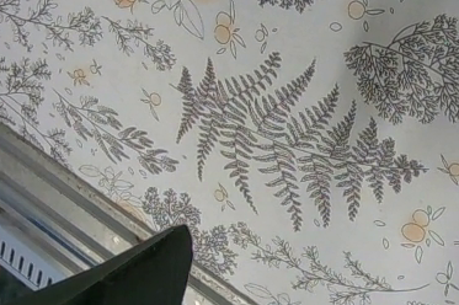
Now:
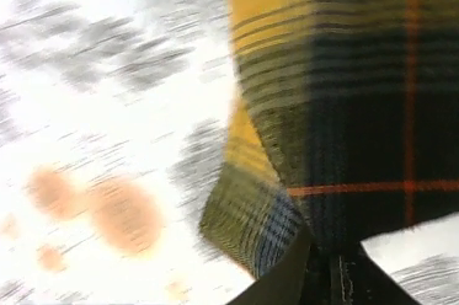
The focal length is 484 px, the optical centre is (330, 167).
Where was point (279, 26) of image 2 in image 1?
out of view
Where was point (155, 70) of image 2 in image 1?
out of view
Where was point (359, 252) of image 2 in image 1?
on the gripper
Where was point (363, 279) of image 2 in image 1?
on the gripper
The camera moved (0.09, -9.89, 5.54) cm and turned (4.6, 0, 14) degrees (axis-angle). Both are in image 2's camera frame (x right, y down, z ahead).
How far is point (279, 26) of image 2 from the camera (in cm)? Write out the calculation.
Same point in image 1: out of view, so can't triangulate
Estimated depth ~ 14.5 cm
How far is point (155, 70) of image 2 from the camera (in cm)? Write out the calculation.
Same point in image 1: out of view, so can't triangulate
Estimated depth ~ 19.1 cm
